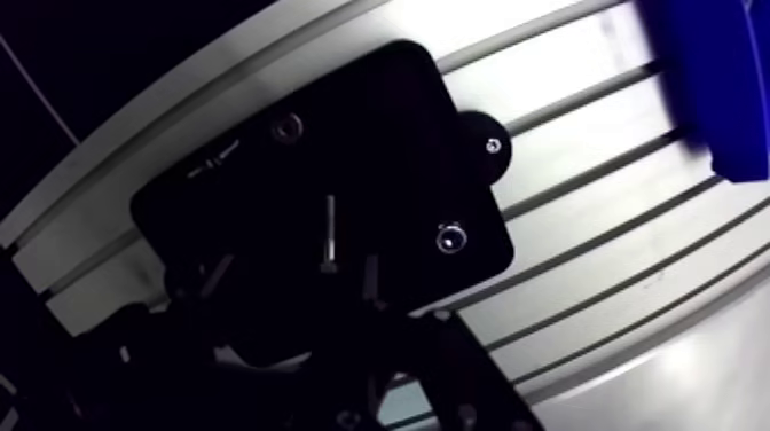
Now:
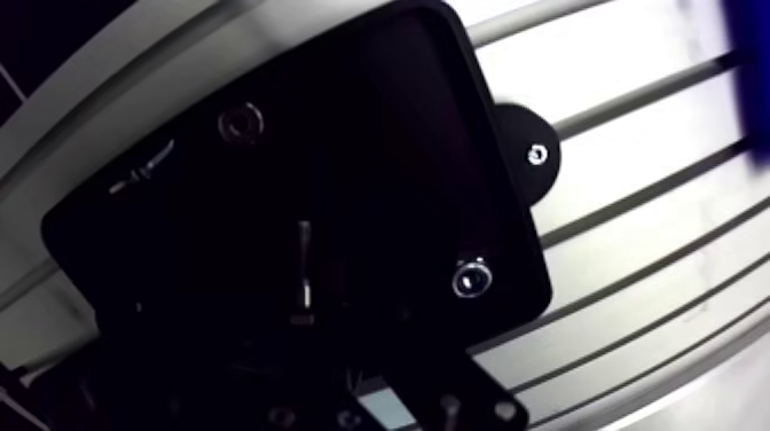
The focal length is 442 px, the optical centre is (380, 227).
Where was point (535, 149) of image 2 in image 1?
[491, 142]
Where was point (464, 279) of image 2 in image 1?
[446, 239]
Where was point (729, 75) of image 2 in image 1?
[655, 78]
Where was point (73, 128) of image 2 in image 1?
[157, 131]
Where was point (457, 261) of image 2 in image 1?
[439, 225]
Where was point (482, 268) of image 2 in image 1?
[459, 230]
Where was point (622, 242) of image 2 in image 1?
[574, 215]
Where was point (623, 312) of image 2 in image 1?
[584, 275]
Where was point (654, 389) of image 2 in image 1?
[627, 352]
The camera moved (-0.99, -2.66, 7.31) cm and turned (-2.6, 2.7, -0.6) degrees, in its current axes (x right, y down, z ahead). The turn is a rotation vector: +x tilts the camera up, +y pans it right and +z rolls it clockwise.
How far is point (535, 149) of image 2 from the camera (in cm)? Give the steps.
In image 1: (491, 142)
Lens distortion: too large to triangulate
Depth by eye ≈ 16.3 cm
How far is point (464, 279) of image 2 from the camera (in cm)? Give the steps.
In image 1: (446, 239)
Lens distortion: small
Without the rotation = (446, 239) rotated by (2.6, -2.7, 0.6) degrees = (425, 220)
Disparity in y = 220 - 279 = -59 px
Pixels from centre = 220 - 227 = -7 px
Depth = (focal length × move down - pixels from centre × move ahead) / disparity = (442 × (-2.66) - (-7) × 7.31) / (-59) = (-1175.72 - (-51.17)) / (-59) = -1124.55 / (-59) = 19.1 cm
